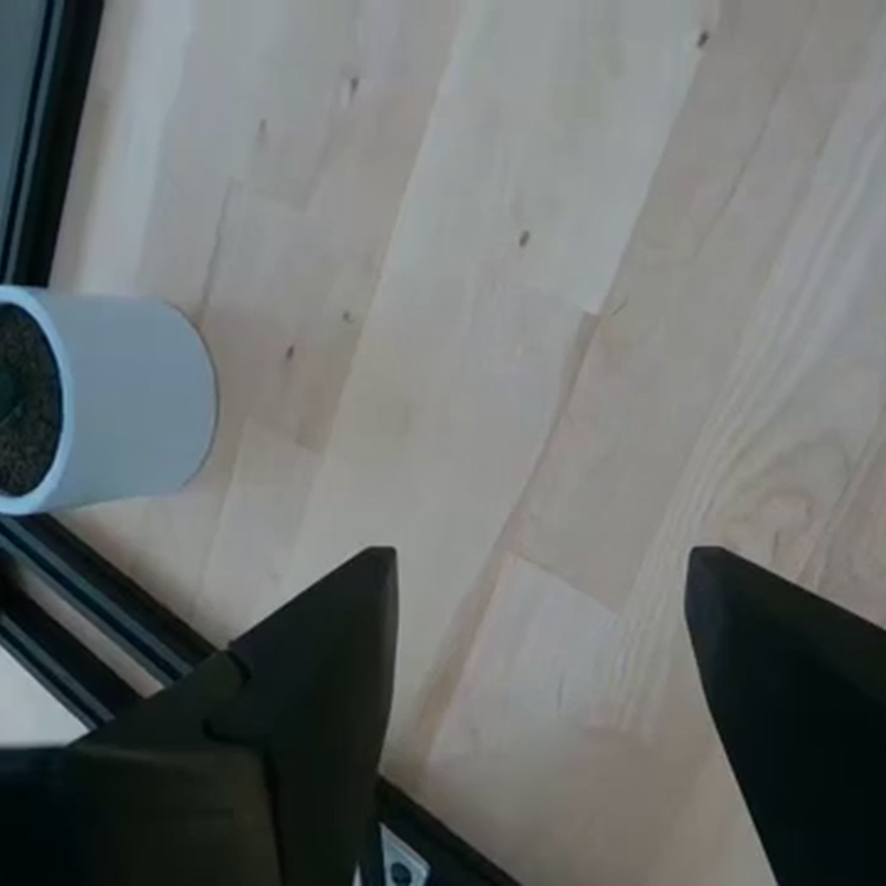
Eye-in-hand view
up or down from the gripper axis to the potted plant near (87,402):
down
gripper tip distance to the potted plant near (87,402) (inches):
10.4
